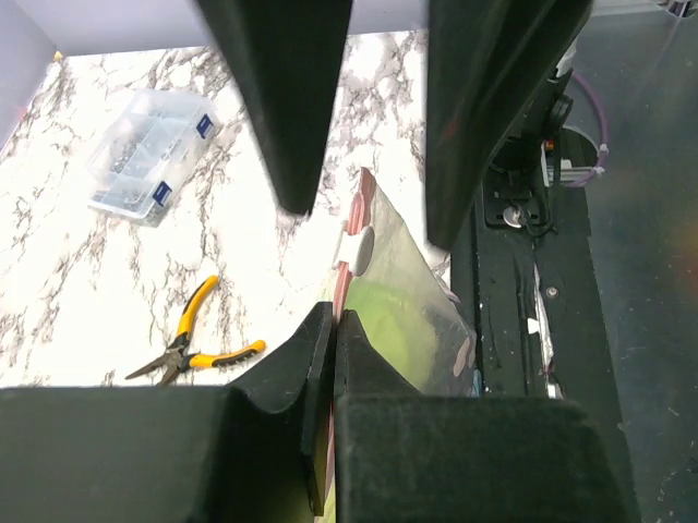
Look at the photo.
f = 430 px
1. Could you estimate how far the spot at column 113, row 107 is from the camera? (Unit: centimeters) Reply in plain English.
In camera coordinates, the spot at column 113, row 107 has a depth of 69.1 centimetres.
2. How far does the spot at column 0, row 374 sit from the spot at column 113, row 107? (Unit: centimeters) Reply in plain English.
The spot at column 113, row 107 and the spot at column 0, row 374 are 43.3 centimetres apart.
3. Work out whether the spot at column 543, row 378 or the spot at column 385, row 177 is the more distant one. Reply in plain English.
Seen from the camera, of the spot at column 543, row 378 and the spot at column 385, row 177 the further one is the spot at column 385, row 177.
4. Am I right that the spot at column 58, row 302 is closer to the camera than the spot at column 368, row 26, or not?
yes
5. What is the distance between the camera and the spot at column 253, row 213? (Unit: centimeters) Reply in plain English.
Relative to the camera, the spot at column 253, row 213 sits at a depth of 55.5 centimetres.
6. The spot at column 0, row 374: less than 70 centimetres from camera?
yes
